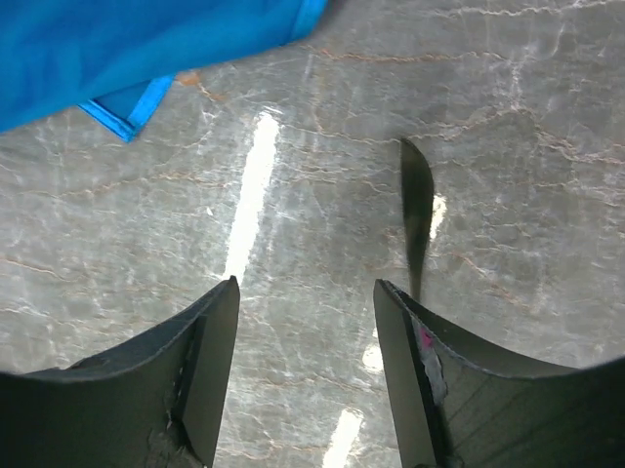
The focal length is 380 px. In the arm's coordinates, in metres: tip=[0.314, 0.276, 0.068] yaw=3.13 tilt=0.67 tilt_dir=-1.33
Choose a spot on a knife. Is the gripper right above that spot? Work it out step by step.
Knife: at (417, 180)
Going straight down, the gripper lands at: (326, 252)
Error right in the picture: about 0.044 m
Error up in the picture: about 0.038 m
Picture right, in the arm's axes = (cos(yaw), sin(yaw)) = (cos(3.13), sin(3.13)) = (-1.000, 0.012)
Picture up, in the arm's axes = (-sin(yaw), cos(yaw)) = (-0.012, -1.000)
Move = error right * picture right + error up * picture up = 0.044 * (-1.000, 0.012) + 0.038 * (-0.012, -1.000) = (-0.044, -0.037) m
Target = tip + move = (0.314, 0.276) + (-0.044, -0.037) = (0.270, 0.239) m
Distance to move = sqrt((-0.044)^2 + (-0.037)^2) = 0.057 m
Lined up (within 0.02 m)? 0.057 >= 0.02, so no
